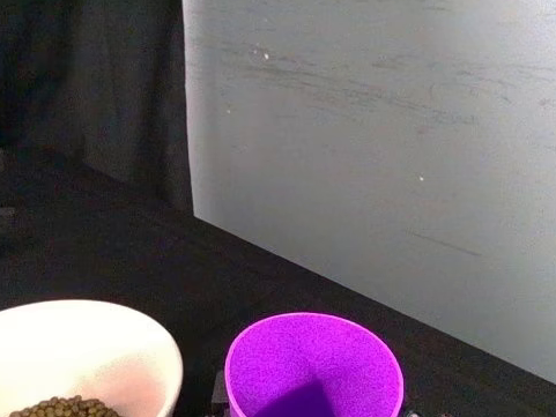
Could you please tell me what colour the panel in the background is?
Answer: The panel is grey.
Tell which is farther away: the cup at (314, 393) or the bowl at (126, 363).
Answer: bowl
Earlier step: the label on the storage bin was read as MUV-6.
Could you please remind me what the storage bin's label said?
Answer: The storage bin's label said MUV-6.
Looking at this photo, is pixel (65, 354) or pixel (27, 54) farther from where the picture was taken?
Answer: pixel (27, 54)
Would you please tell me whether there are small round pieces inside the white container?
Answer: Yes, there are small round pieces inside the white container.
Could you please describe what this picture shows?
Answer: The picture shows a white bowl-like container holding small brown round pieces and a bright purple cup-like container on a black surface, with a scuffed grey panel and black fabric behind them.
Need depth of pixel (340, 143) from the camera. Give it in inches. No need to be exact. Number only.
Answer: 30
